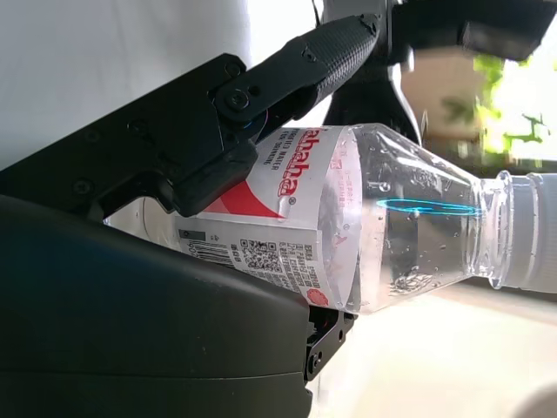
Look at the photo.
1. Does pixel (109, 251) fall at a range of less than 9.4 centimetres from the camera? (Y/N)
Y
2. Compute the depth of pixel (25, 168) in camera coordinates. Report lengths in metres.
0.065 metres, roughly.
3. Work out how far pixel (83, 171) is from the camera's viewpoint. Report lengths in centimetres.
Maybe 6.8 centimetres.
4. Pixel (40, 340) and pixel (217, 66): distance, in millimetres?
Estimated: 66 millimetres.
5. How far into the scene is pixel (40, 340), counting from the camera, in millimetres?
The depth is 47 millimetres.
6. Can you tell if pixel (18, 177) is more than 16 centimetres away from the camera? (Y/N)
N
